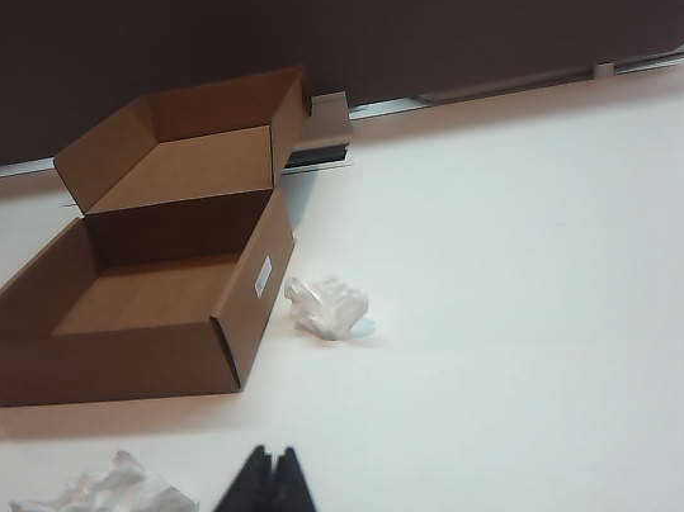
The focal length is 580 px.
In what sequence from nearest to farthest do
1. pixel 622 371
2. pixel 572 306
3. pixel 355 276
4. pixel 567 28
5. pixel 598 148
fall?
pixel 622 371 → pixel 572 306 → pixel 355 276 → pixel 598 148 → pixel 567 28

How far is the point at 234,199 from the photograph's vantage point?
0.515 meters

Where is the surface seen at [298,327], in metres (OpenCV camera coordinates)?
(-0.032, 0.054, 0.432)

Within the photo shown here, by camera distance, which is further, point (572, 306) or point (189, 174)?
point (189, 174)

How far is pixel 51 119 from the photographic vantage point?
83.0 centimetres

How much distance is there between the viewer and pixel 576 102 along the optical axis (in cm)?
68.6

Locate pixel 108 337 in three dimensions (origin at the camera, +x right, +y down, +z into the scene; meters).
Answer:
(-0.149, 0.052, 0.368)

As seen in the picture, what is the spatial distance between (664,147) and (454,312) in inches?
11.75

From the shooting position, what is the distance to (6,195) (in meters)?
0.819

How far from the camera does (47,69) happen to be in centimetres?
78.1

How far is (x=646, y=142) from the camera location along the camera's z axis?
1.851 ft

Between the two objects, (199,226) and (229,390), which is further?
(199,226)

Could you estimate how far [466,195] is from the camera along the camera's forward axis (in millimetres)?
548

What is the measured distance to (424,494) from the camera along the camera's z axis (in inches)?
11.68

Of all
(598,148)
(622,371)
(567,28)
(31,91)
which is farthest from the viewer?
(31,91)

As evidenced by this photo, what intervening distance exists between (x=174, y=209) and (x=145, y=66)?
0.332 m

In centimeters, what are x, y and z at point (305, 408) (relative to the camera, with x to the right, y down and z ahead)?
(-2.3, 9.5, 36.1)

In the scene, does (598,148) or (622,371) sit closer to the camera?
(622,371)

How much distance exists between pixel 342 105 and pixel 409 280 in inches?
14.45

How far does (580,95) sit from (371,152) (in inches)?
10.28

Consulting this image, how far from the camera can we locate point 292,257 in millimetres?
520

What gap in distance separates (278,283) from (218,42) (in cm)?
40.2

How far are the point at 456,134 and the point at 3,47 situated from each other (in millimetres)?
615
